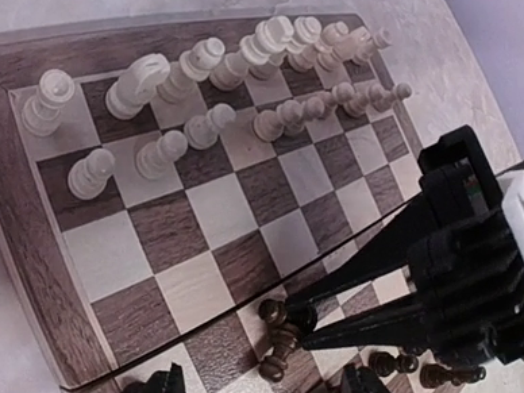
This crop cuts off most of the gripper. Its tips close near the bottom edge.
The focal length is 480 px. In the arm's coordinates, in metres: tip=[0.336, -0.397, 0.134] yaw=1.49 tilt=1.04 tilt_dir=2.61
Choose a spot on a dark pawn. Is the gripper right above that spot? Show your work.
Dark pawn: at (400, 365)
Going straight down, the gripper lands at: (111, 373)
Gap right in the picture ≈ 0.169 m
Gap up in the picture ≈ -0.001 m
Picture right, in the arm's axes = (cos(yaw), sin(yaw)) = (cos(1.49), sin(1.49)) = (0.081, 0.997)
Picture up, in the arm's axes = (-sin(yaw), cos(yaw)) = (-0.997, 0.081)
Move = gap right × picture right + gap up × picture up = 0.169 × (0.081, 0.997) + (-0.001) × (-0.997, 0.081) = (0.015, 0.168) m
Goal = tip + move = (0.336, -0.397) + (0.015, 0.168) = (0.351, -0.229) m
Distance to move = √(0.015² + 0.168²) = 0.169 m
Lined up (within 0.02 m)? 0.169 ≥ 0.02, so no
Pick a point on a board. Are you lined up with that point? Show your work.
Board: at (110, 270)
Going straight down, the gripper lands at: (111, 373)
Gap right in the picture ≈ -0.002 m
Gap up in the picture ≈ 0.041 m
Picture right, in the arm's axes = (cos(yaw), sin(yaw)) = (cos(1.49), sin(1.49)) = (0.081, 0.997)
Picture up, in the arm's axes = (-sin(yaw), cos(yaw)) = (-0.997, 0.081)
Move = gap right × picture right + gap up × picture up = -0.002 × (0.081, 0.997) + 0.041 × (-0.997, 0.081) = (-0.041, 0.001) m
Goal = tip + move = (0.336, -0.397) + (-0.041, 0.001) = (0.295, -0.396) m
Distance to move = √((-0.041)² + 0.001²) = 0.041 m
Lined up (within 0.02 m)? 0.041 ≥ 0.02, so no
